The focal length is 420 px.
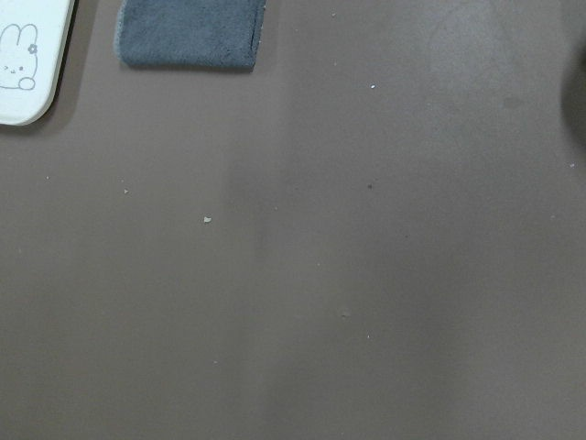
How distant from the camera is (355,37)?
32.6 cm

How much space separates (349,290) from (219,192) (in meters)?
0.126

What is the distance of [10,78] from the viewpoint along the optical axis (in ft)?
1.287

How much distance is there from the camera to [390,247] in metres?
0.303

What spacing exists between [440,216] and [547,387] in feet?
0.419

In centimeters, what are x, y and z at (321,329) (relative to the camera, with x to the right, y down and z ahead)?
(2.0, 8.0, 30.7)

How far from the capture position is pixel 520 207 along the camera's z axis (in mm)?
287

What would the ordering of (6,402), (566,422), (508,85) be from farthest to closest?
(6,402) → (508,85) → (566,422)

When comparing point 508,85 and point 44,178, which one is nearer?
point 508,85

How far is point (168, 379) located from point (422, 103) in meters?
0.284

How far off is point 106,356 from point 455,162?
30.9 centimetres

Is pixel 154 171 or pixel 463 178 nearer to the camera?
pixel 463 178

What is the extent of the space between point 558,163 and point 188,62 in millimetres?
287

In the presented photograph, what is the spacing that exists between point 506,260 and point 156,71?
0.313m

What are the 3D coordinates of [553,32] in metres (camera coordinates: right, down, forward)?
(0.181, -0.130, 0.294)

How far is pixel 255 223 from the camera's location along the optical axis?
12.87 inches

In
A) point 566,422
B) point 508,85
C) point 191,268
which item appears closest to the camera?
point 566,422

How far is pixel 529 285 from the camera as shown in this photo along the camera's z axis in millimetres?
280

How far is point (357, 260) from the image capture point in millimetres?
307

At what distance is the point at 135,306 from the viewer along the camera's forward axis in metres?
0.342

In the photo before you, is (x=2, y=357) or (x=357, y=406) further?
(x=2, y=357)

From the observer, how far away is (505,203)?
289 mm

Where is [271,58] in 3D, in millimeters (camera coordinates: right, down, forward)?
(-18, -128, 339)
